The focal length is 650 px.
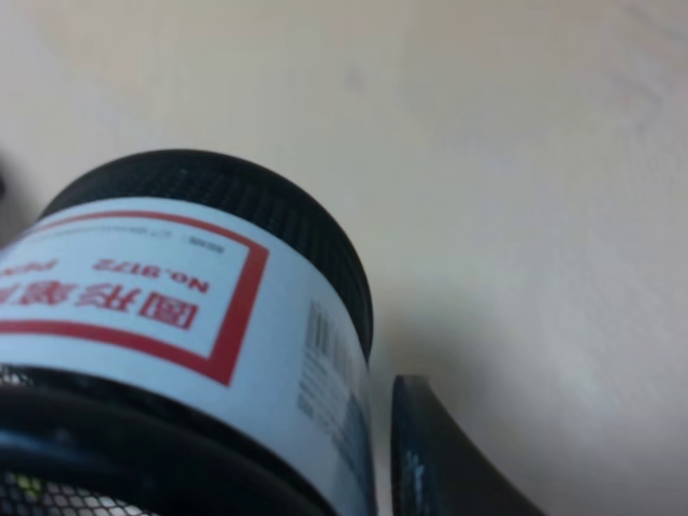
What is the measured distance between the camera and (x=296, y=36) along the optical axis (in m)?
0.304

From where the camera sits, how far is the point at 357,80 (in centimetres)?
30.4

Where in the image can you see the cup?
[194,312]

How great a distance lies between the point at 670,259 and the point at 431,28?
0.504 ft

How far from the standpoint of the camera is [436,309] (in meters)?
0.308

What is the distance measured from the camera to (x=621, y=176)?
0.305 m

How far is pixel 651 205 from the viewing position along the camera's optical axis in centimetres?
30.5

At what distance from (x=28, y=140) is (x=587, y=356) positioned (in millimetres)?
279

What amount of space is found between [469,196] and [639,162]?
7.9cm

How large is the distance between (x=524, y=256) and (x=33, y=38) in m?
0.248

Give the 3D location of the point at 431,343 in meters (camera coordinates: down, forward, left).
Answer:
(0.040, 0.309, -0.040)

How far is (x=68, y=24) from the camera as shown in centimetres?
30.4

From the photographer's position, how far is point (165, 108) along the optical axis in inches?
12.02

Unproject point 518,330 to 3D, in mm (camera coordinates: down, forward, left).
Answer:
(34, 308, -81)

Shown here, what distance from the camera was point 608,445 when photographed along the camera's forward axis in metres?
0.310
